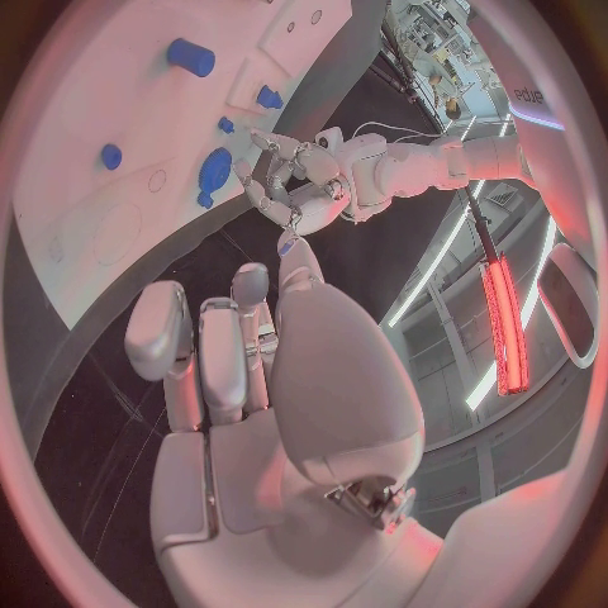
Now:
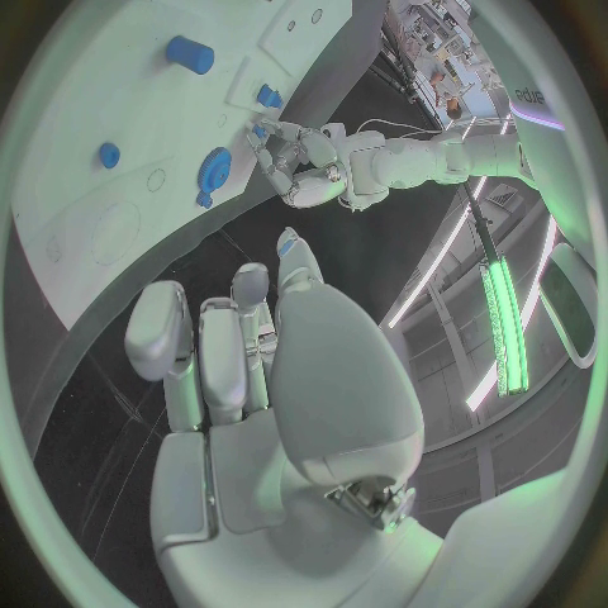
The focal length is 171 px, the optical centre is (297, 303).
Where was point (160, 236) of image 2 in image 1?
[161, 236]
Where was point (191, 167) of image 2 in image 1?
[192, 168]
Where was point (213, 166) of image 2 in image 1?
[213, 167]
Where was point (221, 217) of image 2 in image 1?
[221, 217]
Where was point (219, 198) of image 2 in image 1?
[220, 198]
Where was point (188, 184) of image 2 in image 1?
[188, 184]
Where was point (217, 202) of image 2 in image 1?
[217, 202]
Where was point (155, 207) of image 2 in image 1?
[156, 207]
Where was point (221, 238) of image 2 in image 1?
[221, 238]
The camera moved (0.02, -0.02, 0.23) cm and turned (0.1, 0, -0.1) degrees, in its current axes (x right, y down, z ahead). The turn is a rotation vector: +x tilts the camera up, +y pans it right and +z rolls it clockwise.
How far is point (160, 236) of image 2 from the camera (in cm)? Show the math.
Same point in image 1: (161, 236)
Lens distortion: too large to triangulate
Depth ≈ 19.0 cm
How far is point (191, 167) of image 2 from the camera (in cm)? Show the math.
Same point in image 1: (192, 168)
Lens distortion: too large to triangulate
Depth ≈ 16.9 cm
